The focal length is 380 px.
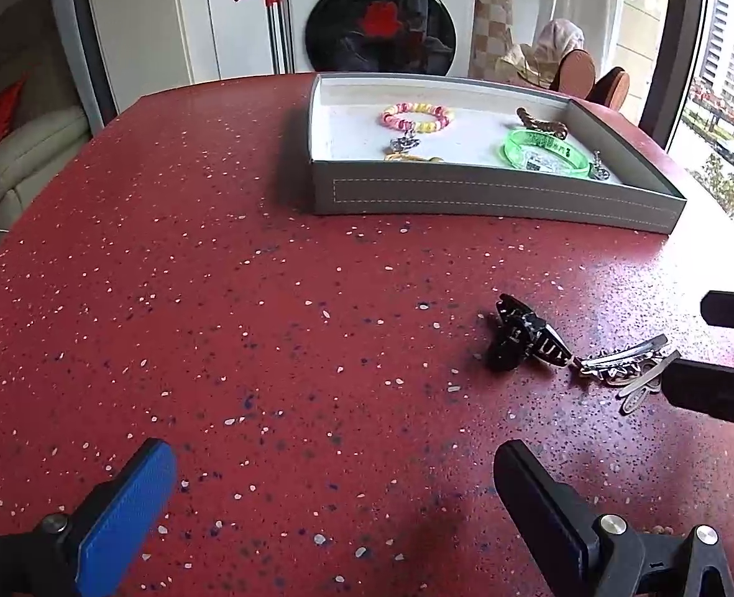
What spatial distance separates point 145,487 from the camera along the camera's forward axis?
3.19 inches

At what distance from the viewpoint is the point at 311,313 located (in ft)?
0.572

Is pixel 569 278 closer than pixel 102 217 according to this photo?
Yes

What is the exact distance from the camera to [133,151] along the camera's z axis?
0.315 m

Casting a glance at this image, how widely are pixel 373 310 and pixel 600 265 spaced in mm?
150

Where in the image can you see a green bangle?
[548, 152]

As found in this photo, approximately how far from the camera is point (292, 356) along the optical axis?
158mm

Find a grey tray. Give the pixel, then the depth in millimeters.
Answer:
[486,199], 221 millimeters

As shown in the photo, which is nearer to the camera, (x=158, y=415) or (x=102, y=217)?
(x=158, y=415)

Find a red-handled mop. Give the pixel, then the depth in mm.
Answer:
[275, 6], 805 mm

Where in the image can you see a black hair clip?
(523,339)

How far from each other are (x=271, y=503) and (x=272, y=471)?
0.47 inches

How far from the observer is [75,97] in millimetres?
843

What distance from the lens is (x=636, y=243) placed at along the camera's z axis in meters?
0.230

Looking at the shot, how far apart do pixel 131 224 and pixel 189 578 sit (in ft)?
0.732

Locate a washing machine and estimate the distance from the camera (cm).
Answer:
[380, 6], 96.7 cm

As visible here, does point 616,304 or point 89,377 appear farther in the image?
point 616,304

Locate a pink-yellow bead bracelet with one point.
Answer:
[417, 116]

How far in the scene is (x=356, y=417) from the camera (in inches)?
5.51

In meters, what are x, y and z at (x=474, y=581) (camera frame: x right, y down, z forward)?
(0.038, 0.092, 0.098)

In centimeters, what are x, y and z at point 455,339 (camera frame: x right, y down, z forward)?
(3.9, 1.8, 16.6)

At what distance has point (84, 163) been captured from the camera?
1.027ft

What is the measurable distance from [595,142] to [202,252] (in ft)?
1.260
